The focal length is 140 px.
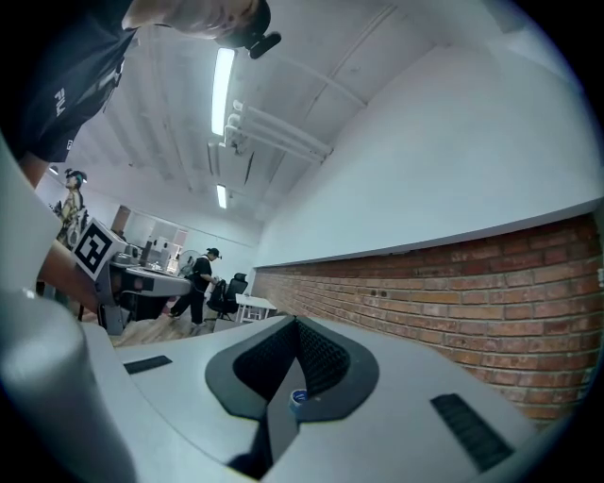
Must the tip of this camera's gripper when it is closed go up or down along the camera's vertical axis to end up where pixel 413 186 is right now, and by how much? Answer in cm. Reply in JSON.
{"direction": "up", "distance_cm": 33.3}

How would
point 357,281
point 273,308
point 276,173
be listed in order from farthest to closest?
point 276,173 → point 273,308 → point 357,281

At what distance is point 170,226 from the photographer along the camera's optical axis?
11.614ft

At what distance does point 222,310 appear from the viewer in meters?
2.37

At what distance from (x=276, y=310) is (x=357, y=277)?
149.7cm

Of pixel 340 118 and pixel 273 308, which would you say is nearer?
pixel 340 118

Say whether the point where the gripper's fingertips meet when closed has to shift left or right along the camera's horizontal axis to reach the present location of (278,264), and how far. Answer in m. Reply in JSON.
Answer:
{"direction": "left", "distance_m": 0.332}

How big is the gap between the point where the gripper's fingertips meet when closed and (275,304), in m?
2.24

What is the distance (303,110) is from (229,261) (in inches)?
159.88

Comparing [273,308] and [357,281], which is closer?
[357,281]

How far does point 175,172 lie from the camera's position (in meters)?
2.90

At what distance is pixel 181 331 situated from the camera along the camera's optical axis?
1.56 m

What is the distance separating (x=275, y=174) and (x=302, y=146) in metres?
1.07

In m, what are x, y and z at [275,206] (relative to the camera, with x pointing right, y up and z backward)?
(-0.657, 0.970, -3.580)

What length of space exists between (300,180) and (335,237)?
1697 mm

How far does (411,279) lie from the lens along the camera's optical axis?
0.59 metres

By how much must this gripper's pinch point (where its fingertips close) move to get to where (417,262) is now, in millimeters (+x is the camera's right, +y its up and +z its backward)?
(584, -41, -477)

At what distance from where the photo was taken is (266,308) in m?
1.96

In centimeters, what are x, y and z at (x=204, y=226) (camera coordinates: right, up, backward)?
(-292.5, 51.0, -384.2)

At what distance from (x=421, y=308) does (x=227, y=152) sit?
9.951ft

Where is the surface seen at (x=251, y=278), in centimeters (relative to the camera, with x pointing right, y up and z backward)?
(-150.0, -107.9, -416.8)

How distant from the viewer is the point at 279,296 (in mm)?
2028

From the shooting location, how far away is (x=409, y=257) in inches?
24.90

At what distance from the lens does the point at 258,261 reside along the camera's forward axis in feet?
11.95

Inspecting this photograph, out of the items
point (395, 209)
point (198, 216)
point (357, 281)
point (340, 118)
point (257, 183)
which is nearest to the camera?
point (395, 209)

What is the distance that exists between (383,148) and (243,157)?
2.25m

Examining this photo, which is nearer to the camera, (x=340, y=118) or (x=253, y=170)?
(x=340, y=118)
